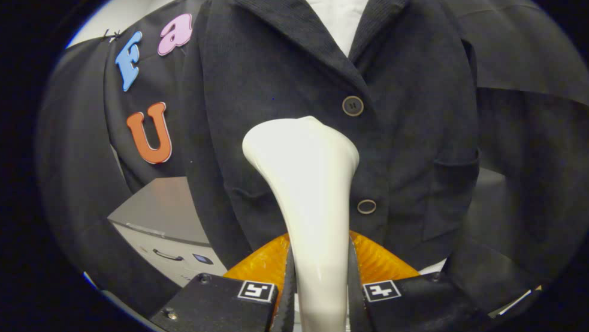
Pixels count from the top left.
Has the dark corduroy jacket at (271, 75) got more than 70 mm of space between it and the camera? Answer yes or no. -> yes
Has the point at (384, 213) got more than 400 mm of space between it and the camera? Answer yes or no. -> no
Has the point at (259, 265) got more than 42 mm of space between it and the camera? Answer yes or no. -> yes
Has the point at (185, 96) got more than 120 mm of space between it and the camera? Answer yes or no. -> yes
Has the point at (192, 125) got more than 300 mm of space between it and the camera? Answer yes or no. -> no
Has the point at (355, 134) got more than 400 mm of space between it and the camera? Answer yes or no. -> no
